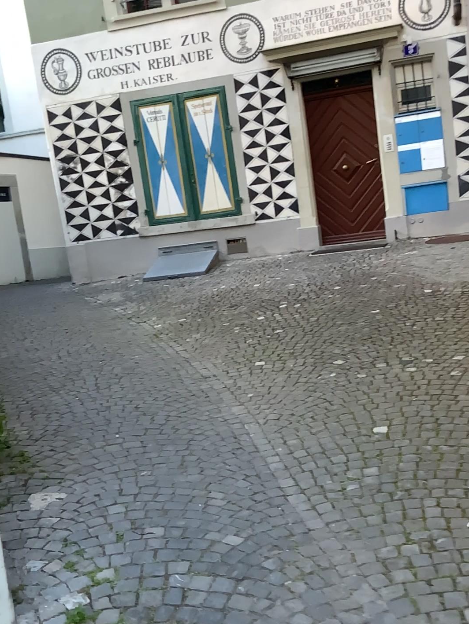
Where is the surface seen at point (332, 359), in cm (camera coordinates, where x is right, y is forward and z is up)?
(67, 479, -33)

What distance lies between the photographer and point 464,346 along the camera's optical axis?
4.48 meters

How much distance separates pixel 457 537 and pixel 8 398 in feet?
10.8

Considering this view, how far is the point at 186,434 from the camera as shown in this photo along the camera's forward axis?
3.84m

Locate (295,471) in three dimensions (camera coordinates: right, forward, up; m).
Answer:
(0.28, 3.24, -0.74)

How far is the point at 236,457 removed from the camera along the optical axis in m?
3.47

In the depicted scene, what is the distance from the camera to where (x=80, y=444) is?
3791 millimetres

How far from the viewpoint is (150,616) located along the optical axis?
7.25ft

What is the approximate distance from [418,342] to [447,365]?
539 millimetres

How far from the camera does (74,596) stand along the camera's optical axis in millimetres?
2349

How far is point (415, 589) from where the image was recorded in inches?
87.4

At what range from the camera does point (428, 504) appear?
2.72m

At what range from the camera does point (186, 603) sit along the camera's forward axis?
2275mm

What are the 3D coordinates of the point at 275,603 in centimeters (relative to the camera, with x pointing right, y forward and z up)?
(13, 224, -93)
